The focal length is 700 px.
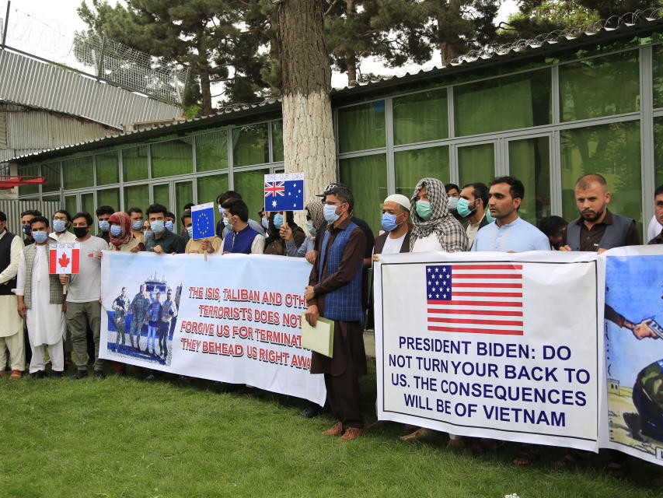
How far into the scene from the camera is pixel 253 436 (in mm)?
5788

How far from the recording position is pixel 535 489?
430 centimetres

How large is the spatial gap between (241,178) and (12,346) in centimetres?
531

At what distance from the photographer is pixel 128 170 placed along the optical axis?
15541 millimetres

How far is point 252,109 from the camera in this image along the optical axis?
11880mm

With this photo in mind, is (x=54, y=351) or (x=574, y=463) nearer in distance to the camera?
(x=574, y=463)

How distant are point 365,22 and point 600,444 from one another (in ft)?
61.9

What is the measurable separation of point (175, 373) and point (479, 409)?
3.94 m

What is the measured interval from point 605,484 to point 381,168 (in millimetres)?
6902

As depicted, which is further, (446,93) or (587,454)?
(446,93)

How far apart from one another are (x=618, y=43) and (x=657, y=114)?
94cm

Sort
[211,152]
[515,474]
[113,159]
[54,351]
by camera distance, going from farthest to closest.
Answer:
[113,159]
[211,152]
[54,351]
[515,474]

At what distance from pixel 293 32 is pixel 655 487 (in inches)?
295

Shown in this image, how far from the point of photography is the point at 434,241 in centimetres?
543

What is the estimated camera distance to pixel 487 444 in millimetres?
5140

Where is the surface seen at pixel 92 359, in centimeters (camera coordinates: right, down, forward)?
(-315, 146, 925)

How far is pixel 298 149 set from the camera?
32.2 feet

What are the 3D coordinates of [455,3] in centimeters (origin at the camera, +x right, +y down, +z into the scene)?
(349, -691, 1980)

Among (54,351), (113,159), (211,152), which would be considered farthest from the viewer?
(113,159)

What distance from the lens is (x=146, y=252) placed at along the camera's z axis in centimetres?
809

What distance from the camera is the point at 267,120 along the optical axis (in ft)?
39.9

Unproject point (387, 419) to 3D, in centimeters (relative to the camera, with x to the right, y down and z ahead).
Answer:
(42, 129, 532)

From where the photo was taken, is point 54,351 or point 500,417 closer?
point 500,417
